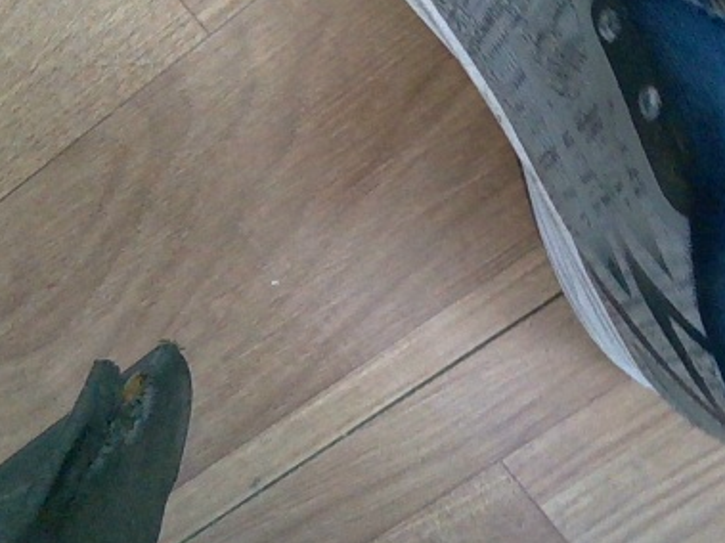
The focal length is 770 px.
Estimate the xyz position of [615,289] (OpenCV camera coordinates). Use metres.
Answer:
(0.054, 0.004, 0.160)

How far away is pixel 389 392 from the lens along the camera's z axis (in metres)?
0.247

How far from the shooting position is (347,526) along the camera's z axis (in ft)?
0.864

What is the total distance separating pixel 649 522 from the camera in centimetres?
25.7

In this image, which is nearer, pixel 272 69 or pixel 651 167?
pixel 651 167

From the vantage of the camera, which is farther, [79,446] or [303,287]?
[303,287]

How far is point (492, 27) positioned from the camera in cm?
15.2

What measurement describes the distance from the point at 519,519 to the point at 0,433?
17.2 cm

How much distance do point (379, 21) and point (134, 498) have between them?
0.520 feet

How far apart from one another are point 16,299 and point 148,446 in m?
0.174

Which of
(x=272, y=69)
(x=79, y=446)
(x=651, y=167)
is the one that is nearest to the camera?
(x=79, y=446)

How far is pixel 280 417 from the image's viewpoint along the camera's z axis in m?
0.252

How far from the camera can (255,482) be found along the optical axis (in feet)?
0.851

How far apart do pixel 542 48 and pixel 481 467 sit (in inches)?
6.18

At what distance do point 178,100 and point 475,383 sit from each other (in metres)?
0.126

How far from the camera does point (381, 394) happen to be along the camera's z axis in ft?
0.813

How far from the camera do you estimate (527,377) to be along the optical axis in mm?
244

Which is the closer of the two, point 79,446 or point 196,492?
point 79,446

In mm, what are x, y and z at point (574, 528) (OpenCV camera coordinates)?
(72, 87, 259)

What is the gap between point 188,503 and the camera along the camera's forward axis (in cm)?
26.3

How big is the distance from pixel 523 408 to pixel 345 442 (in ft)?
0.193

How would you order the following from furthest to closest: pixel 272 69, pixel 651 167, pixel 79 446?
pixel 272 69, pixel 651 167, pixel 79 446

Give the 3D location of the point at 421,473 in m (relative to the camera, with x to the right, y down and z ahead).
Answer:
(0.020, 0.066, 0.256)
